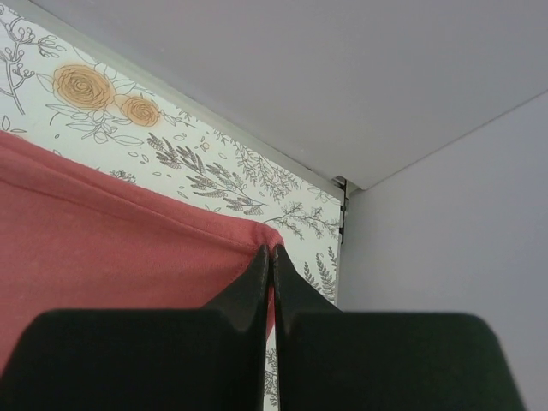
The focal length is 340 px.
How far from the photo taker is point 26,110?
21.2cm

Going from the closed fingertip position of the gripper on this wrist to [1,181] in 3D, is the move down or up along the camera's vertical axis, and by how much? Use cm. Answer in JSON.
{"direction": "up", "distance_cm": 3.2}

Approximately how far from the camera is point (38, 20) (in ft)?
0.800

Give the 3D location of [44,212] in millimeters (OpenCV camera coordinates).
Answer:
(-113, 2, 164)

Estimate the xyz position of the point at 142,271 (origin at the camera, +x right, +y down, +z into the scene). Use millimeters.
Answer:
(-67, 32, 170)

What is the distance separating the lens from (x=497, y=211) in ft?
0.832

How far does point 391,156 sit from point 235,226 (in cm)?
24.0

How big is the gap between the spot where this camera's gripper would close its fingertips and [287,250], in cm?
14.5

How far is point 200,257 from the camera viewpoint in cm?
16.8

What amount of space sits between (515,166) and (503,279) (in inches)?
3.57

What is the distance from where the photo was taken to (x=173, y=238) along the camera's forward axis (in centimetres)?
16.8

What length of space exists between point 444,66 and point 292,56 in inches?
4.68

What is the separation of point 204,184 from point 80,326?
24.0 cm

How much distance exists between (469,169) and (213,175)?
0.220 meters

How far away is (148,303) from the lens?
6.63 inches

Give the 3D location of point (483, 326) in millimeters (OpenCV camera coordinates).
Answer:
(21, 12, 33)

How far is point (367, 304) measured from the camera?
316 millimetres

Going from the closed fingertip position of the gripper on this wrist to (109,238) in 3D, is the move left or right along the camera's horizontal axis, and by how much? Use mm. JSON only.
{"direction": "left", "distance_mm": 82}

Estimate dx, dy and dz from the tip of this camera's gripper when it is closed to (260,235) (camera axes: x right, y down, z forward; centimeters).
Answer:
(-0.5, -0.7, 0.6)

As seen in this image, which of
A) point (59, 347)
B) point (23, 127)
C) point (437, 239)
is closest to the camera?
point (59, 347)

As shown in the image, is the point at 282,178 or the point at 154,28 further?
the point at 282,178

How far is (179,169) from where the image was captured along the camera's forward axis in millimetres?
261

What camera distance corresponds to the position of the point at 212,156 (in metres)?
0.284

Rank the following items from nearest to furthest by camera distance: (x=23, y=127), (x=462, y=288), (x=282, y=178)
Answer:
(x=23, y=127) → (x=462, y=288) → (x=282, y=178)

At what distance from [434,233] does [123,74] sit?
29.1cm

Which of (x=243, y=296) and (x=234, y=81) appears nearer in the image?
(x=243, y=296)
